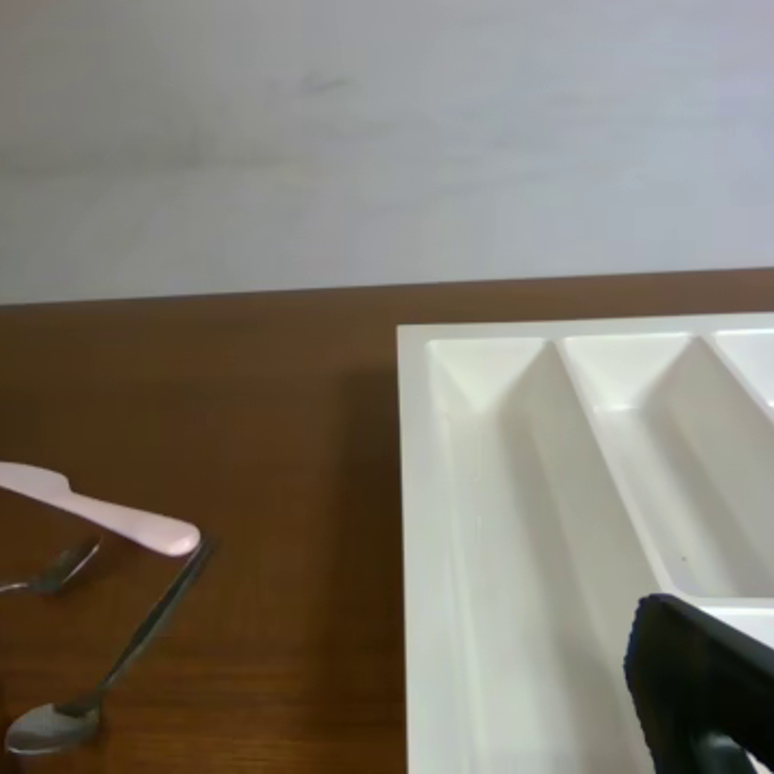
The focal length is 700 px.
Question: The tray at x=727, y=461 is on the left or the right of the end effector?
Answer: Going by the photo, right.

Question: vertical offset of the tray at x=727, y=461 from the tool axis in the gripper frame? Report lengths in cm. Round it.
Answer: In the gripper's own frame, the vertical correction needed to align with the tray at x=727, y=461 is 11 cm down.

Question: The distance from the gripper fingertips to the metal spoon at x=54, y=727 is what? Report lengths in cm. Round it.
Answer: Around 22 cm to the metal spoon at x=54, y=727.

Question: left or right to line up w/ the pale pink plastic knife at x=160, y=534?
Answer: left

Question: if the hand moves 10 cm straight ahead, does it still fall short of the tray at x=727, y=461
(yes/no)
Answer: Yes

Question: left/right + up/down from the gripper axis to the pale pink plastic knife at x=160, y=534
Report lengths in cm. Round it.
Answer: Move 7 cm to the left and 15 cm down.

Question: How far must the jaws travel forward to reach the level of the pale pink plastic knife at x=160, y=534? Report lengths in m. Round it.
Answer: Approximately 0.22 m.

